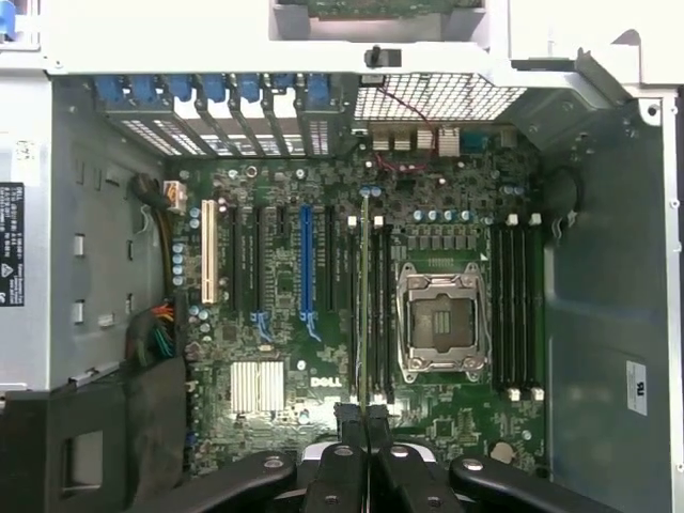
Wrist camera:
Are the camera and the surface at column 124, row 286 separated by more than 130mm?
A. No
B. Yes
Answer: B
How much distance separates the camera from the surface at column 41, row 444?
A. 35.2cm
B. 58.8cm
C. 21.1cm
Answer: C
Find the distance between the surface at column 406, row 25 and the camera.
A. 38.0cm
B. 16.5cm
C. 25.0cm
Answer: A
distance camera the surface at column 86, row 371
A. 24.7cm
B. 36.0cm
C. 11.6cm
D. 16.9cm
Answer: A
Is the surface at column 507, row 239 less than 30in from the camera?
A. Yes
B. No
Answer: A
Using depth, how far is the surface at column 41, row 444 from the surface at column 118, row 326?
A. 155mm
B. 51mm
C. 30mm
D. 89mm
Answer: D
